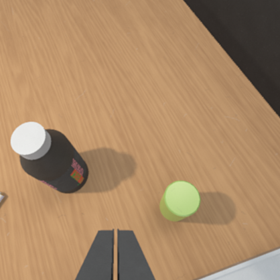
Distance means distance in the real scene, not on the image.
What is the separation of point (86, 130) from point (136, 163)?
86 millimetres

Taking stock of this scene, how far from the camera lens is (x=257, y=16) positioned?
0.710 meters

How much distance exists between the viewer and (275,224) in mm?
270

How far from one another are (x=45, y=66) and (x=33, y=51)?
0.138ft

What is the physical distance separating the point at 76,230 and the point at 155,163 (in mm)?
126

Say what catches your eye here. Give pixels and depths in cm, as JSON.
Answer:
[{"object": "bottle", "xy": [49, 157], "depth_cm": 19.9}, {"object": "cylinder", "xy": [179, 201], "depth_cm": 21.4}]

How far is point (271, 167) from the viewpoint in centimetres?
29.5

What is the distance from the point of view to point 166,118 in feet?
1.062

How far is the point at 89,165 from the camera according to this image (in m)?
0.298

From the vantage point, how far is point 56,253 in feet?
0.842

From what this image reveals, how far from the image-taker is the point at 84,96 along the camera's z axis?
1.117ft

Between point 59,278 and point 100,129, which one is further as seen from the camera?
point 100,129

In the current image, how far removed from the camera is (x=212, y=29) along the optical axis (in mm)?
924

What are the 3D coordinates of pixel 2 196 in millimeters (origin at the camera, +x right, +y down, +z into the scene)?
(-173, 71, 275)

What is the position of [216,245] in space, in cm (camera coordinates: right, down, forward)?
(8.3, 11.6, 26.1)

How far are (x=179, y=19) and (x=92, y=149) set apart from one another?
0.875ft
